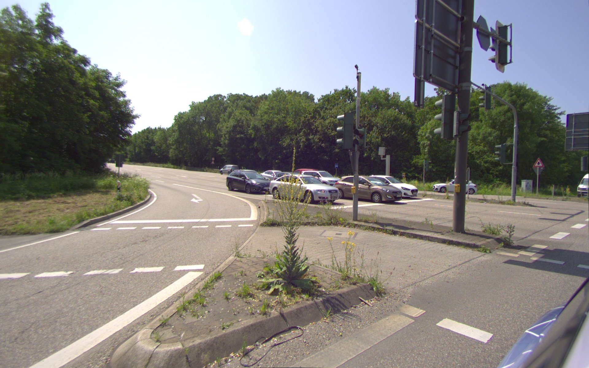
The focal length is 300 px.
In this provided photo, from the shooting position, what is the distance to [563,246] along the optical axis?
6.86 m

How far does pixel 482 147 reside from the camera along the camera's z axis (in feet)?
131

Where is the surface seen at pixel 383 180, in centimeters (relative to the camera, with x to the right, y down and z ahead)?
(554, 2, 1814)

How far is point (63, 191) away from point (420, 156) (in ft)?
128

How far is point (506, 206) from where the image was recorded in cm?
1615

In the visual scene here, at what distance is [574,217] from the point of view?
12.4 metres

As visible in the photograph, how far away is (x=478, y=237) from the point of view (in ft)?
23.5

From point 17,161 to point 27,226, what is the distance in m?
12.5

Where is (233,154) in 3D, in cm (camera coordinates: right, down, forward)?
(-1256, -545, 6718)

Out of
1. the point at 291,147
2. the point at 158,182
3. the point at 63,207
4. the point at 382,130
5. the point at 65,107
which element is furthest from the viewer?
the point at 291,147

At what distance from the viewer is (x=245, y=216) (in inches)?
427

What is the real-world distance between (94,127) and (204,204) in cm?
1605

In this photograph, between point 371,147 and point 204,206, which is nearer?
point 204,206

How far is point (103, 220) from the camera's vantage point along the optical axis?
10.3 m

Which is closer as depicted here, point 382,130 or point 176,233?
point 176,233

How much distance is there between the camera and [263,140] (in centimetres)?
5375

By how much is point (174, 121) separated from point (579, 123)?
7466cm

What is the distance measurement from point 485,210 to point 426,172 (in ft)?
89.0

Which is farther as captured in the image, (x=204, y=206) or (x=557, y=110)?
(x=557, y=110)

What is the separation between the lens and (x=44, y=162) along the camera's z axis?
17.9 metres

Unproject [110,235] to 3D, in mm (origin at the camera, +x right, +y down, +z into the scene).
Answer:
(-4659, 1376, 7883)

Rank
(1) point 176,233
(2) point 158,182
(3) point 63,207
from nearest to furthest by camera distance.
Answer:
(1) point 176,233 → (3) point 63,207 → (2) point 158,182

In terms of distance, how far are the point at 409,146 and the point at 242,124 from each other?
31616 millimetres
